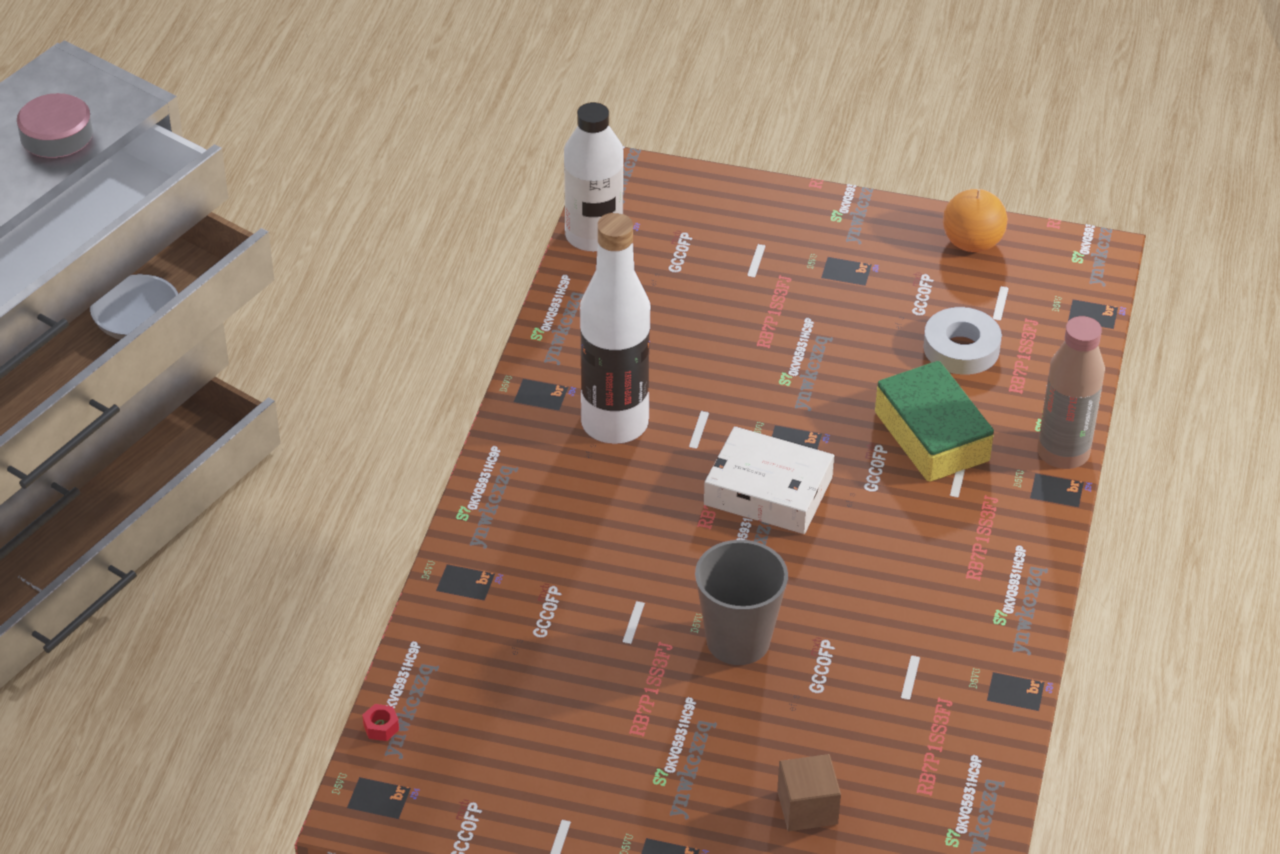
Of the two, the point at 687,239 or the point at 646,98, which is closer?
the point at 687,239

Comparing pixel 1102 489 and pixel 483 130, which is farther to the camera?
pixel 483 130

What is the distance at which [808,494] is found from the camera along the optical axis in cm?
236.5

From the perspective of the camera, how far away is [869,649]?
2.28m

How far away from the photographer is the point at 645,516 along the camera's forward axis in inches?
93.92

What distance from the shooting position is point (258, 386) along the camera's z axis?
3675mm

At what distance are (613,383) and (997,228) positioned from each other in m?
0.44

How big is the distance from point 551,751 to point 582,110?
2.136 ft

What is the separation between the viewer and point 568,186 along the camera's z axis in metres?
2.59

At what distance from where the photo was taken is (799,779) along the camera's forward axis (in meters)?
2.13

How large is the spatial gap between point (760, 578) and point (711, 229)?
49.9 cm

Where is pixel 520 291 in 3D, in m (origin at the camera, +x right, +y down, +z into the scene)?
(-0.166, -0.188, 3.811)

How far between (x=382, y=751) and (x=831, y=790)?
0.36 m

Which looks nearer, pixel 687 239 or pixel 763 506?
pixel 763 506

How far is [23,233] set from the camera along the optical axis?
10.690ft

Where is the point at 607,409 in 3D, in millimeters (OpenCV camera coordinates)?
(-29, -15, 2419)

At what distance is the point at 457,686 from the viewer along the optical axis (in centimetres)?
225.0

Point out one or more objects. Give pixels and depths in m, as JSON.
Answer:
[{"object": "nut", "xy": [377, 715], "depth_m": 2.219}, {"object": "cup", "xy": [740, 598], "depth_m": 2.288}]
